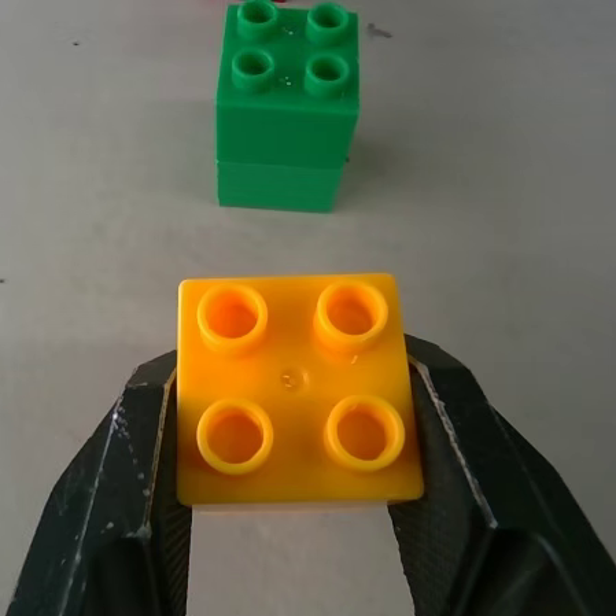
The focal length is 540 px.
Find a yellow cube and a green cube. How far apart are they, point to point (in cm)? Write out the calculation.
Yellow cube: pixel (297, 390), depth: about 7.8 cm
Green cube: pixel (286, 107), depth: about 11.2 cm
Gap across the image: about 5.5 cm
Depth gap = 11.2 - 7.8 = 3.4 cm
Total distance = sqrt(gap across the image^2 + depth gap^2) = sqrt(5.5^2 + 3.4^2) = 6.5 cm
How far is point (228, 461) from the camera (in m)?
0.076
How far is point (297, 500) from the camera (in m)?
0.072
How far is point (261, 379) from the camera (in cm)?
7.9
